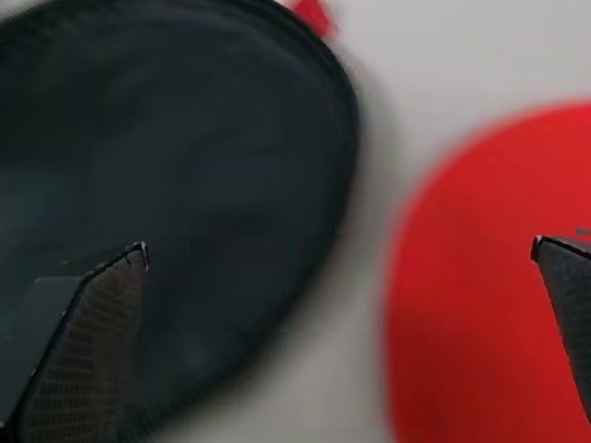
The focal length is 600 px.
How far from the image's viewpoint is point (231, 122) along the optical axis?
21.2 cm

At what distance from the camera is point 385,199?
191mm

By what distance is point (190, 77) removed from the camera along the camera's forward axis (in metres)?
0.223

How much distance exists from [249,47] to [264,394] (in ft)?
0.421

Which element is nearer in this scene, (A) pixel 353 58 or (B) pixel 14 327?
(B) pixel 14 327

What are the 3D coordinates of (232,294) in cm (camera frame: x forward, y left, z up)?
(17.7, 1.9, -2.2)

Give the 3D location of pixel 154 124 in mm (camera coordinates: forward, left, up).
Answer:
(218, 52, 36)

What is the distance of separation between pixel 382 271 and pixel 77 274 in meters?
0.113

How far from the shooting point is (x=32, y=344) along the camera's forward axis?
0.066 meters

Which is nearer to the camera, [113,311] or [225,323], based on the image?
[113,311]

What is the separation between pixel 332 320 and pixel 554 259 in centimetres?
8.1

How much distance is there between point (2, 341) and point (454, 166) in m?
0.143

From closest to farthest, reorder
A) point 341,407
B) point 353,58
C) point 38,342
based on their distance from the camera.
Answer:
point 38,342, point 341,407, point 353,58

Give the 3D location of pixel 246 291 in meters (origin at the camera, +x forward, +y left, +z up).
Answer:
(0.177, 0.015, -0.021)

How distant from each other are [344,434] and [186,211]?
8.7 centimetres

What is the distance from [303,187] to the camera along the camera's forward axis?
0.193 m

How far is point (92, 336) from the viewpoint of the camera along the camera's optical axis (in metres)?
0.077

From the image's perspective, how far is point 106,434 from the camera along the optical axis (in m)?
0.082

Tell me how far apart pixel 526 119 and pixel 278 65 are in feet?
0.291

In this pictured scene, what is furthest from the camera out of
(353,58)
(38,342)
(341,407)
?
(353,58)

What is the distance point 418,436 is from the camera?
143 mm

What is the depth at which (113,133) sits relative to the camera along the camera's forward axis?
219 millimetres
